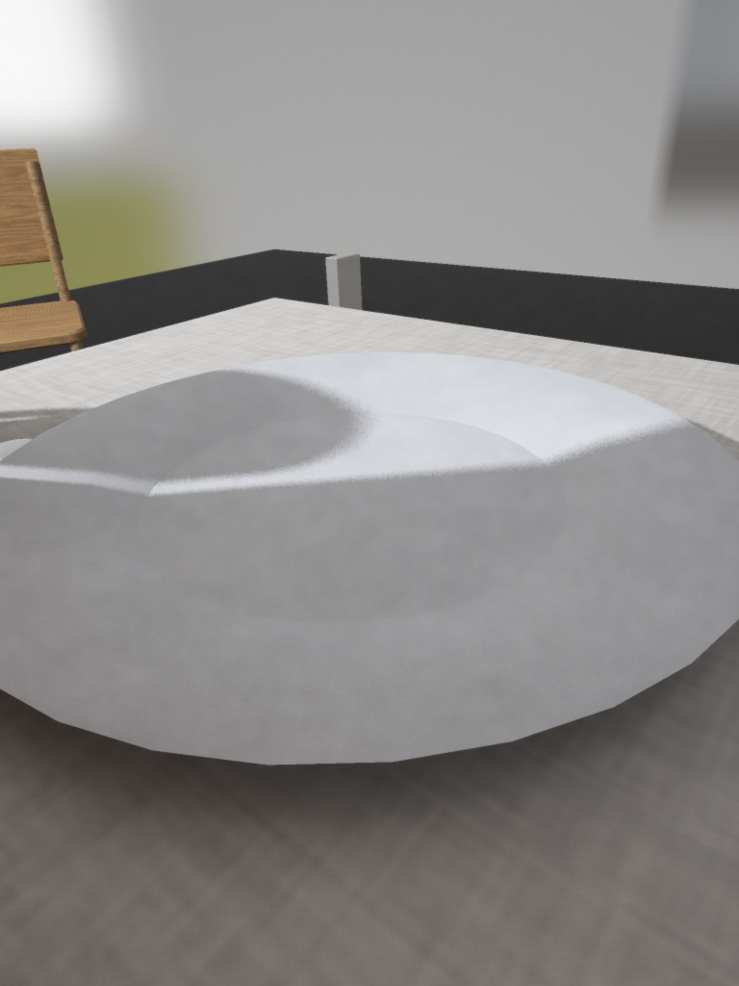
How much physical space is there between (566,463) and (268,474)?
0.11 metres

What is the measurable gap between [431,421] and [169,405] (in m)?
0.11

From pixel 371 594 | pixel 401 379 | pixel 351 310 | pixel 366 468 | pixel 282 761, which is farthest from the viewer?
pixel 351 310

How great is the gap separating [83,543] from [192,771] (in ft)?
0.30

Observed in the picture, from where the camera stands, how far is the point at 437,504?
22.1cm

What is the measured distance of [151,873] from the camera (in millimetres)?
117

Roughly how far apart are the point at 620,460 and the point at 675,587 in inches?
3.08

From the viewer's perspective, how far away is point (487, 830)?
12.2cm

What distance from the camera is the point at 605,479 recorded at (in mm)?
223

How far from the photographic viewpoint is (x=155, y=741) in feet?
0.40

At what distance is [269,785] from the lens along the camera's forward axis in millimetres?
132

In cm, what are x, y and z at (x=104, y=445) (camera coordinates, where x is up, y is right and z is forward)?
(1.8, -10.2, 25.7)

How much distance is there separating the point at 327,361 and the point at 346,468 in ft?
0.33

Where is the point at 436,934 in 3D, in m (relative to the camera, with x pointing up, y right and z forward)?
(-0.070, 0.011, 0.106)

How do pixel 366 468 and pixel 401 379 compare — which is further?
pixel 401 379

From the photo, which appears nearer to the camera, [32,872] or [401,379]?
[32,872]

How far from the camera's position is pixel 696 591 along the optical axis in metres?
0.16

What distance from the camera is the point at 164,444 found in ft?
0.87

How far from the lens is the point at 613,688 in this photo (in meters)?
0.13

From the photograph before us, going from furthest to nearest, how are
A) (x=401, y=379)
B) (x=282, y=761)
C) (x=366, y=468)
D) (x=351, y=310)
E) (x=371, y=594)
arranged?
(x=351, y=310)
(x=401, y=379)
(x=366, y=468)
(x=371, y=594)
(x=282, y=761)

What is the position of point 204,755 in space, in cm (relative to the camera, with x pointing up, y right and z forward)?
(-4.7, -3.0, 12.0)

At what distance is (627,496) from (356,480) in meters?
0.09
